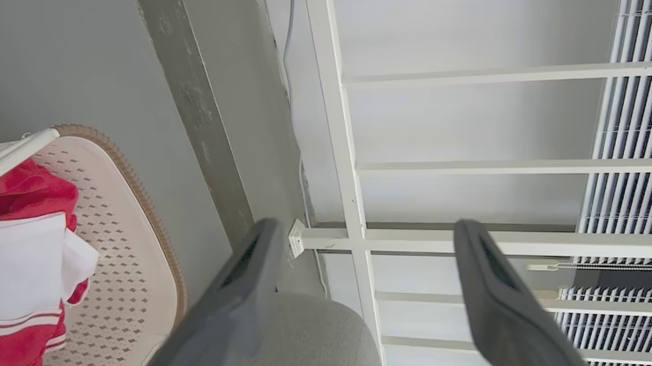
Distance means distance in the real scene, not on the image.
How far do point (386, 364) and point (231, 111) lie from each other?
91.7 centimetres

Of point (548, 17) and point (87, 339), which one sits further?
point (548, 17)

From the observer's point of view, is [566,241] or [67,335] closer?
[67,335]

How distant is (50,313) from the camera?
1.454 feet

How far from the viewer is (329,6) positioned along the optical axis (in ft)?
2.415

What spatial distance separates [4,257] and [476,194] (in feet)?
3.274

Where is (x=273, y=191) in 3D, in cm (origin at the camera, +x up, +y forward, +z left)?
(-1.9, 94.9, 11.4)

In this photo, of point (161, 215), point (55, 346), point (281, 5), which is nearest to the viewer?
point (55, 346)

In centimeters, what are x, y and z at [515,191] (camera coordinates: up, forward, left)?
(-2.2, 107.9, -48.8)

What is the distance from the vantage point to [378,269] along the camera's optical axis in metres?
1.271

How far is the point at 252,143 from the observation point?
2.824ft

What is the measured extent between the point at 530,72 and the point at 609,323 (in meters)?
0.718

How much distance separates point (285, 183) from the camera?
1.014m

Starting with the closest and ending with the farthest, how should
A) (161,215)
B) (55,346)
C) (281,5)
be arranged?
(55,346) < (161,215) < (281,5)

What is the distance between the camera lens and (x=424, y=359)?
4.065 ft

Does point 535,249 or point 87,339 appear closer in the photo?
point 87,339

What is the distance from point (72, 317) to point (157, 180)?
0.241 metres

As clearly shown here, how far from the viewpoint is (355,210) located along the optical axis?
94.8 centimetres

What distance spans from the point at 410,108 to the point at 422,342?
0.660 m

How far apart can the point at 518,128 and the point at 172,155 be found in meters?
0.777

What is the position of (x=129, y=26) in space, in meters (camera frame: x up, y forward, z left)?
(0.226, 0.644, 0.282)

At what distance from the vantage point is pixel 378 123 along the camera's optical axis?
43.23 inches

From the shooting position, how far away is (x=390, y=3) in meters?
0.935
